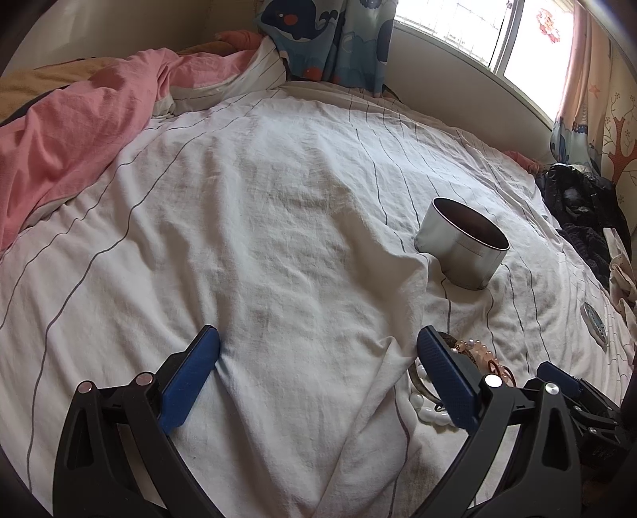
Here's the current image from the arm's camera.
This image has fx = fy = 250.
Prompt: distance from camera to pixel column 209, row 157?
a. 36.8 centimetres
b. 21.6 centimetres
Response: b. 21.6 centimetres

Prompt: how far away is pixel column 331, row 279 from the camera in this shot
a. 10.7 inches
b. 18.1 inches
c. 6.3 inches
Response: c. 6.3 inches

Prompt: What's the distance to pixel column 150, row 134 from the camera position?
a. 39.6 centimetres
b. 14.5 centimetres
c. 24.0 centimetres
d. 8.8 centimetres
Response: c. 24.0 centimetres

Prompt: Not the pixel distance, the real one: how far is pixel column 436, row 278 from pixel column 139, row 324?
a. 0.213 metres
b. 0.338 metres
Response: a. 0.213 metres

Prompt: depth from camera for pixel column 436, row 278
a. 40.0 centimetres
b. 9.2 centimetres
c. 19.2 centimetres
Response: c. 19.2 centimetres

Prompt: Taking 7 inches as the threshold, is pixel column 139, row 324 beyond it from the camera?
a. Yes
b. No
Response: b. No

